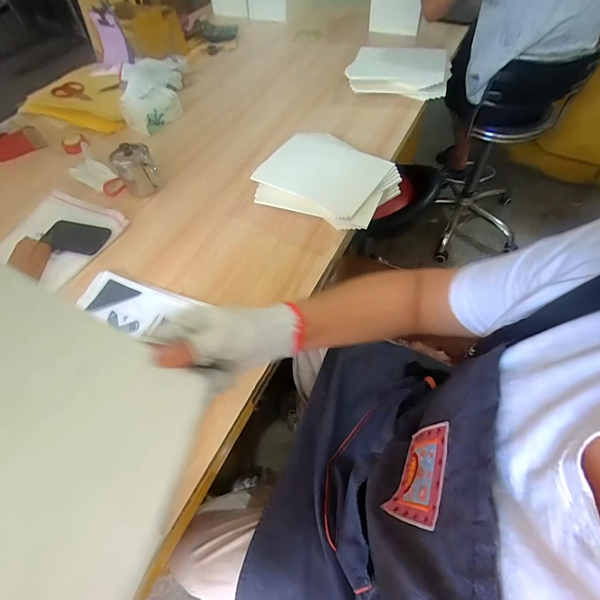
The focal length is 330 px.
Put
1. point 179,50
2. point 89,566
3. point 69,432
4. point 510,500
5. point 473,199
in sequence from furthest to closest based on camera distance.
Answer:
point 473,199, point 179,50, point 69,432, point 89,566, point 510,500

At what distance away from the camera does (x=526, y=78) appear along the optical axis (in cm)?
93.8

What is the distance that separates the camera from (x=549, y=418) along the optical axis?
0.191 metres

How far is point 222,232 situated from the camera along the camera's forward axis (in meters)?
0.741

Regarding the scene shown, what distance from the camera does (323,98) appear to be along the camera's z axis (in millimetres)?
920

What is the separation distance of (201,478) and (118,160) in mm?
689

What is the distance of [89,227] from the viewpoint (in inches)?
27.39

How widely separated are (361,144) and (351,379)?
2.535 feet

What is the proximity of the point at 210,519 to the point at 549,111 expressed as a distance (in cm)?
147.6

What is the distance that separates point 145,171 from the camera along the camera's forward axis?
0.741m

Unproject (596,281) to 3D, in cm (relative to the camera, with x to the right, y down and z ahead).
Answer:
(18.9, -1.2, 20.8)

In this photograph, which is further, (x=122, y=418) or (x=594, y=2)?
(x=594, y=2)

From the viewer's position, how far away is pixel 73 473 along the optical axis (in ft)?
1.852

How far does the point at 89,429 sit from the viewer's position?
60.3cm

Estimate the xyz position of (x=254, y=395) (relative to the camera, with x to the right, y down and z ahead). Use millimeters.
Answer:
(-73, 154, 528)

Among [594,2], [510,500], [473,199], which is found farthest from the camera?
[473,199]

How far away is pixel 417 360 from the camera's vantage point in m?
0.609

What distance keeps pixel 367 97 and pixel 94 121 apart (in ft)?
2.530

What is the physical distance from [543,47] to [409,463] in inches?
45.30

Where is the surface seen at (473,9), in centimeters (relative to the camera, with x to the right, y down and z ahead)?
(51.5, -86.3, 97.1)

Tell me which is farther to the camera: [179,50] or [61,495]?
[179,50]

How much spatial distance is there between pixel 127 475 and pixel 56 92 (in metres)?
1.072

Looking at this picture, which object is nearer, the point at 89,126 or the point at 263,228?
the point at 263,228
